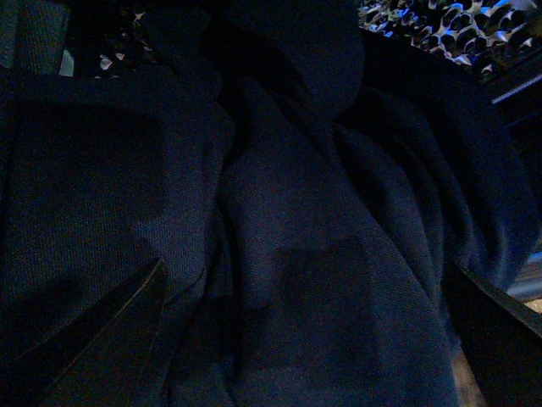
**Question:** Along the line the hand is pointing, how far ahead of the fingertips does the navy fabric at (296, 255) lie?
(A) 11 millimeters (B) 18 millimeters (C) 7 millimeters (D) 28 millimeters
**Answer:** D

